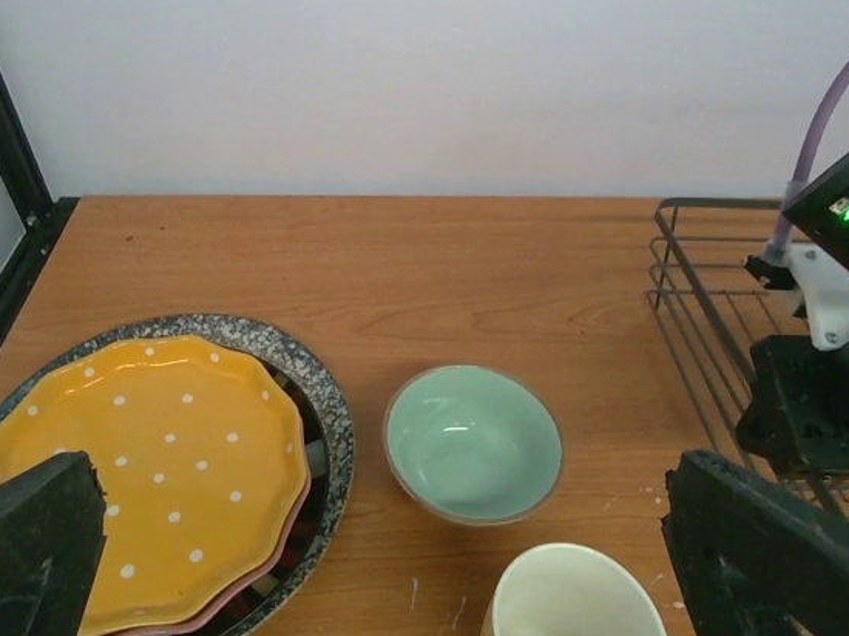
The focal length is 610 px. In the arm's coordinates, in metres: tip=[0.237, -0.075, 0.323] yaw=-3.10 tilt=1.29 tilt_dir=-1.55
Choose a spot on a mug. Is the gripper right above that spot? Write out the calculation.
Mug: pixel (571, 595)
Going straight down, the gripper lands: below the picture
Offset right in the picture: about 0.113 m
Offset up in the picture: about 0.078 m
Picture right, in the arm's axes = (cos(yaw), sin(yaw)) = (cos(-3.10), sin(-3.10)) = (-0.999, -0.042)
Picture up, in the arm's axes = (-sin(yaw), cos(yaw)) = (0.042, -0.999)
Move = offset right * picture right + offset up * picture up = 0.113 * (-0.999, -0.042) + 0.078 * (0.042, -0.999) = (-0.110, -0.083) m
Goal = tip + move = (0.237, -0.075) + (-0.110, -0.083) = (0.127, -0.158) m
Length of the move = sqrt((-0.110)^2 + (-0.083)^2) = 0.138 m
Lined up (within 0.02 m)? 0.138 >= 0.02, so no
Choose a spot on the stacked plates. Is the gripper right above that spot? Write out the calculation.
Stacked plates: pixel (147, 476)
Going straight down, the gripper lands: below the picture
Offset right in the picture: about -0.134 m
Offset up in the picture: about 0.150 m
Picture right, in the arm's axes = (cos(yaw), sin(yaw)) = (cos(-3.10), sin(-3.10)) = (-0.999, -0.042)
Picture up, in the arm's axes = (-sin(yaw), cos(yaw)) = (0.042, -0.999)
Move = offset right * picture right + offset up * picture up = -0.134 * (-0.999, -0.042) + 0.150 * (0.042, -0.999) = (0.140, -0.144) m
Goal = tip + move = (0.237, -0.075) + (0.140, -0.144) = (0.377, -0.219) m
Length of the move = sqrt(0.140^2 + (-0.144)^2) = 0.201 m
Lined up (within 0.02 m)? 0.201 >= 0.02, so no
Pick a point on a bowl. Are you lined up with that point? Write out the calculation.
Bowl: pixel (473, 442)
Going straight down, the gripper lands: below the picture
Offset right in the picture: about 0.081 m
Offset up in the picture: about 0.201 m
Picture right, in the arm's axes = (cos(yaw), sin(yaw)) = (cos(-3.10), sin(-3.10)) = (-0.999, -0.042)
Picture up, in the arm's axes = (-sin(yaw), cos(yaw)) = (0.042, -0.999)
Move = offset right * picture right + offset up * picture up = 0.081 * (-0.999, -0.042) + 0.201 * (0.042, -0.999) = (-0.072, -0.204) m
Goal = tip + move = (0.237, -0.075) + (-0.072, -0.204) = (0.165, -0.279) m
Length of the move = sqrt((-0.072)^2 + (-0.204)^2) = 0.216 m
Lined up (within 0.02 m)? 0.216 >= 0.02, so no
